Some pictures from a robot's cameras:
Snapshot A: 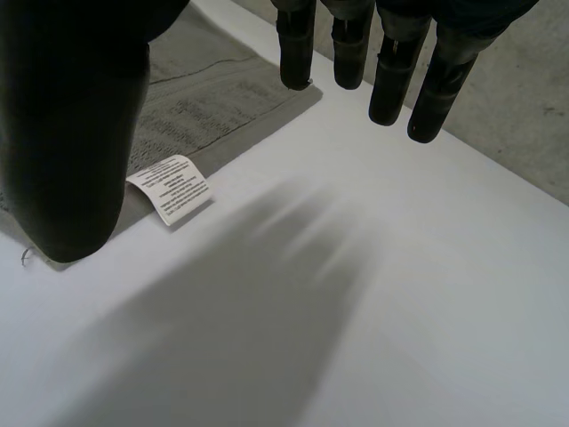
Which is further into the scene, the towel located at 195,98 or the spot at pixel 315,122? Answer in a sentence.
Measured from the camera, the farther of the towel located at 195,98 and the spot at pixel 315,122 is the spot at pixel 315,122.
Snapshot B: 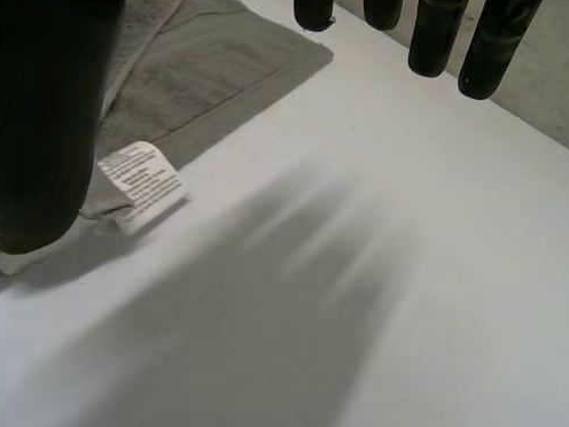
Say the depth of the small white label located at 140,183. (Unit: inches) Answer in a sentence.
The distance between the lens and the small white label located at 140,183 is 8.2 inches.
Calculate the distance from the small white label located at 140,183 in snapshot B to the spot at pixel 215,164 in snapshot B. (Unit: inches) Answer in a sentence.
The distance separating the small white label located at 140,183 in snapshot B and the spot at pixel 215,164 in snapshot B is roughly 2.4 inches.
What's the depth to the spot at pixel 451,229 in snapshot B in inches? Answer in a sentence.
The spot at pixel 451,229 in snapshot B is at a depth of 12.3 inches.
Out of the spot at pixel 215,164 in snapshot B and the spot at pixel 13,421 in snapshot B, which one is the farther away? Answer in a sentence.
In terms of distance to the camera, between the spot at pixel 215,164 in snapshot B and the spot at pixel 13,421 in snapshot B the larger belongs to the spot at pixel 215,164 in snapshot B.
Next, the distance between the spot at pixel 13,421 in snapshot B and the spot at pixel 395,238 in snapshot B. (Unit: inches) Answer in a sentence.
From the spot at pixel 13,421 in snapshot B to the spot at pixel 395,238 in snapshot B it is 8.2 inches.
